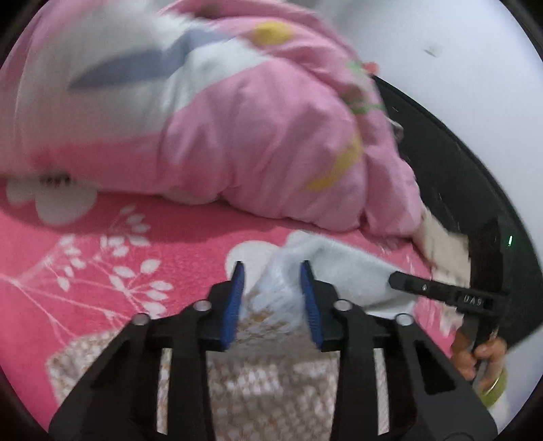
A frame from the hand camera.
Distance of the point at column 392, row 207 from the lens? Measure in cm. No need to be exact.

around 35 cm

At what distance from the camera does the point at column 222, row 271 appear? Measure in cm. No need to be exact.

around 22 cm

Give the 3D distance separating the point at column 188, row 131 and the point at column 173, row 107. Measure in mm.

around 26 mm

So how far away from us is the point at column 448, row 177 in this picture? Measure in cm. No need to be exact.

around 65 cm

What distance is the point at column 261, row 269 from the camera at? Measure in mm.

around 248 mm

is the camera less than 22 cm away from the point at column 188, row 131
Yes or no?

yes

